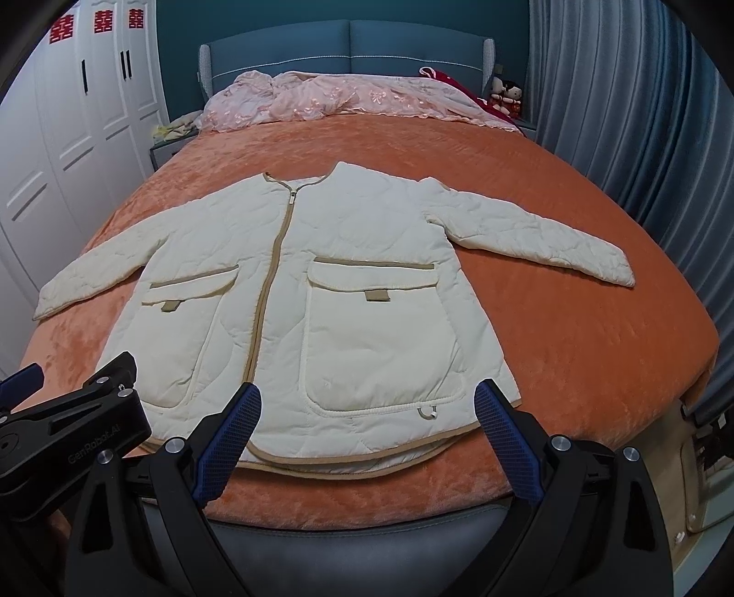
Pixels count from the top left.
Query: Would you say the surface at [264, 134] sits under 60cm away from the camera?
A) Yes B) No
Result: B)
Query: Report the depth value at the surface at [469, 219].
A) 44.5cm B) 13.5cm C) 80.9cm D) 24.5cm
Result: A)
Query: Compared with the surface at [539, 319], is the surface at [310, 75] farther from the camera?
A) Yes B) No
Result: A)
